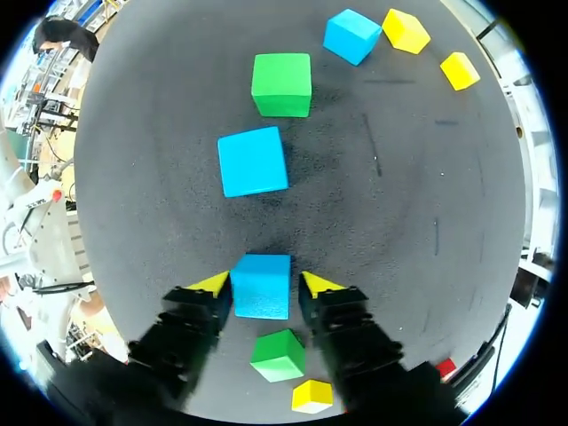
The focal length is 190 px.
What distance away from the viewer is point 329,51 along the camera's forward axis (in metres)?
0.10

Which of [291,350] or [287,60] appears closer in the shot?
[287,60]

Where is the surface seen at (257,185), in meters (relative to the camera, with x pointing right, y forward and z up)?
(-0.006, 0.083, 0.009)

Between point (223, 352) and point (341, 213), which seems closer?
point (341, 213)

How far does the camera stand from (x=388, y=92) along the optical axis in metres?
0.10

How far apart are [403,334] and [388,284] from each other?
69 millimetres

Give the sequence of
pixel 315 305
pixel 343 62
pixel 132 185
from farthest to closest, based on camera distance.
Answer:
pixel 132 185 → pixel 343 62 → pixel 315 305

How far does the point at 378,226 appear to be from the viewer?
0.346ft

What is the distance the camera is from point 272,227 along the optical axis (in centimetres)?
11.5

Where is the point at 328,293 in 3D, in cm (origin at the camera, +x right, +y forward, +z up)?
(2.6, 7.7, -4.0)

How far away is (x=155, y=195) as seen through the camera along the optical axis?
12.5 cm

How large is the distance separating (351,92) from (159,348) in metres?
0.17

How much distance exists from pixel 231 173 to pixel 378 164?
8.8cm

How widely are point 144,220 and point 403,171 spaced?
0.20m

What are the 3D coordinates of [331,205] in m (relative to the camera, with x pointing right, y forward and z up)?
(0.035, 0.109, 0.001)

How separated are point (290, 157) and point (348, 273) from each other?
0.08m

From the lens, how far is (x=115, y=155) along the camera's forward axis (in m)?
0.13

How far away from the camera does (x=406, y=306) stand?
10.6 centimetres

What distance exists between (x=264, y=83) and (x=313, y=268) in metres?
0.11

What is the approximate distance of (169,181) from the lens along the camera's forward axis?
0.12 m

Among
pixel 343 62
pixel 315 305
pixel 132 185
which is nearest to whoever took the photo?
pixel 315 305

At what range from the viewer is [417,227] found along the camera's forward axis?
3.99 inches

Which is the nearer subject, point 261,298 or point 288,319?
point 261,298
